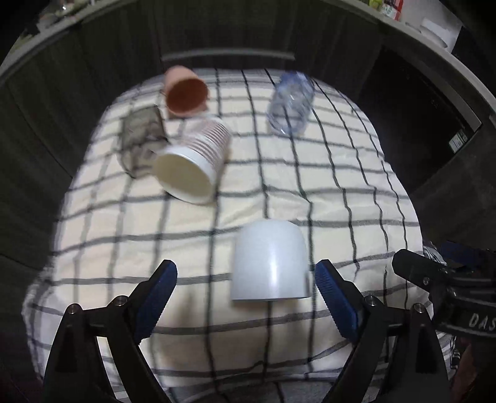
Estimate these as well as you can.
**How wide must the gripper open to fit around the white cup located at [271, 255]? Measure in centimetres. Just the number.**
6

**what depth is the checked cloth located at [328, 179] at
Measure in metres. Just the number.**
0.25

